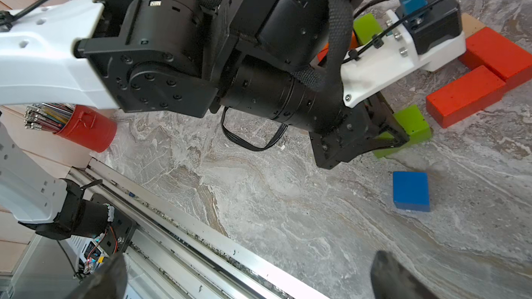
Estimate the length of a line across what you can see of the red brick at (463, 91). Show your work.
Actual span ≈ 3.8 cm
Edge pixels: (457, 79), (475, 112)
Apparent span = √((475 − 457)² + (112 − 79)²) = 38 px
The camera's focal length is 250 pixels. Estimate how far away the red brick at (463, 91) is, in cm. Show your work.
Depth = focal length × actual span ÷ apparent span = 250 × 3.8 ÷ 38 = 25.0 cm
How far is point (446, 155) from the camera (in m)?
0.275
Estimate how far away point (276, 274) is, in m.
0.315
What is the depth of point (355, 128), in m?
0.216
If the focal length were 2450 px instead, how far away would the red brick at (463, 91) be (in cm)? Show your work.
Depth = focal length × actual span ÷ apparent span = 2450 × 3.8 ÷ 38 = 245.0 cm
